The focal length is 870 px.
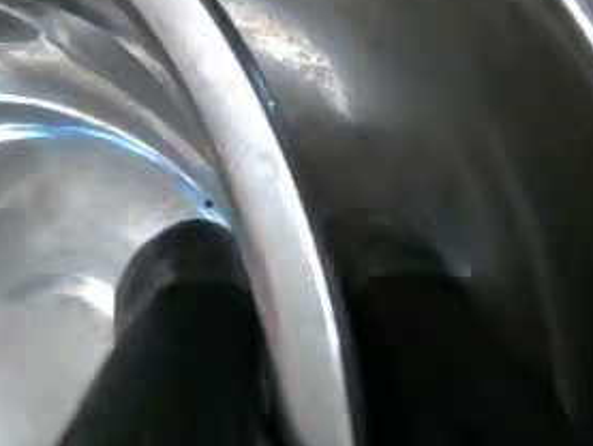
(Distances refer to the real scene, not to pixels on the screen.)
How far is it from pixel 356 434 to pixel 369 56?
0.225 ft

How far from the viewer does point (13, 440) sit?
0.136m

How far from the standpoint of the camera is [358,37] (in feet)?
0.393

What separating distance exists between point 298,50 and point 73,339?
0.185ft

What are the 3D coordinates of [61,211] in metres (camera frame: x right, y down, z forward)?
(-0.038, -0.002, 0.135)

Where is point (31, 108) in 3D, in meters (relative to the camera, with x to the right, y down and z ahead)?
(-0.043, -0.018, 0.134)

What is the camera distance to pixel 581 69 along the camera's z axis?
0.311ft

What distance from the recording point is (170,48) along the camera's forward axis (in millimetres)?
69

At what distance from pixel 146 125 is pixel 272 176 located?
6.5cm

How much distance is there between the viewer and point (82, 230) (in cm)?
13.3

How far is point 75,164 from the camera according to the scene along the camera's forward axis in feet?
0.438

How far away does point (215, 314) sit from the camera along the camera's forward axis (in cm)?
6.7

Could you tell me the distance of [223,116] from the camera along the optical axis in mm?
66
